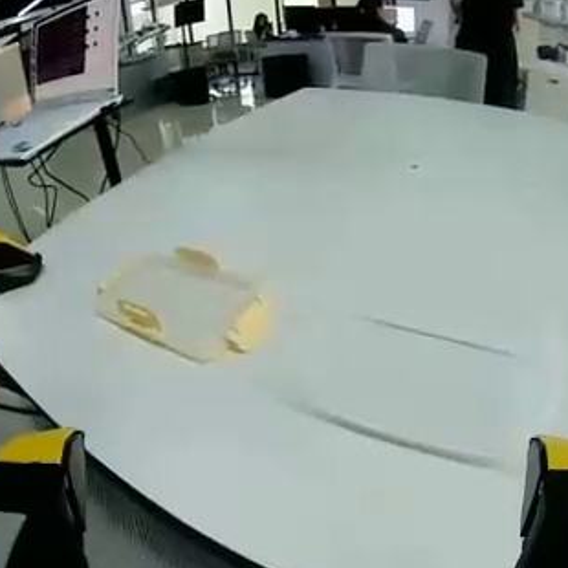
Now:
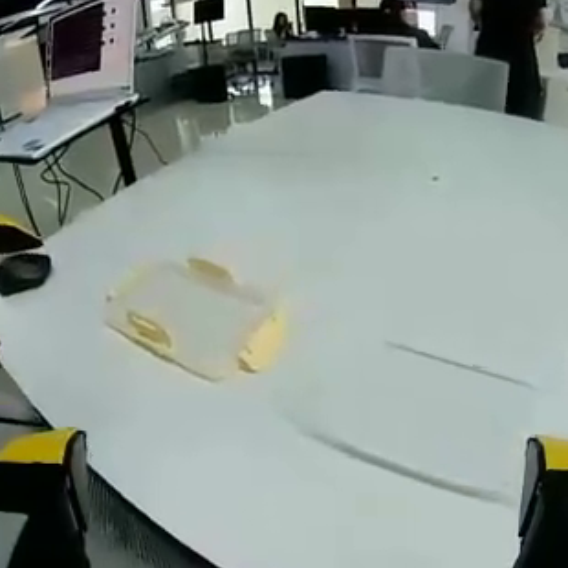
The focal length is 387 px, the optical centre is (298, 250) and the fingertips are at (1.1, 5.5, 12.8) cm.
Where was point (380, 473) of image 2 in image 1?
[374, 445]
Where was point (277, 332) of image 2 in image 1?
[264, 314]
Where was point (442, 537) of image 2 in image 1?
[440, 505]
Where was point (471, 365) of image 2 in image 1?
[455, 338]
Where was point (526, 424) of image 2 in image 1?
[512, 394]
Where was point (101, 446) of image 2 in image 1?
[98, 433]
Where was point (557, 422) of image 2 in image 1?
[544, 391]
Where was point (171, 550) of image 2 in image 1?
[169, 529]
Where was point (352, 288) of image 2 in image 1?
[335, 271]
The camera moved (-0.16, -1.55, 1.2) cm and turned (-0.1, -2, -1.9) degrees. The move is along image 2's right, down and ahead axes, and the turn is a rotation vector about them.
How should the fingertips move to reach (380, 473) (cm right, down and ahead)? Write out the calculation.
In image 1: (374, 445)
Lens distortion: too large to triangulate
Depth ≈ 22.7 cm
Right of the camera ≈ 5.5 cm
Down from the camera ≈ 15.1 cm
Offset = (right, down, depth) - fingertips = (5.5, 15.1, 22.7) - (1.1, 5.5, 12.8) = (4.4, 9.6, 9.9) cm
Would closing now pinch that exact spot? no
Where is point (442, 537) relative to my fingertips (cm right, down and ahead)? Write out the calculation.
In image 1: (440, 505)
Lens distortion: too large to triangulate
Depth ≈ 18.1 cm
Right of the camera ≈ 9.0 cm
Down from the camera ≈ 18.0 cm
Offset = (right, down, depth) - fingertips = (9.0, 18.0, 18.1) - (1.1, 5.5, 12.8) = (7.9, 12.5, 5.3) cm
Would closing now pinch that exact spot? no
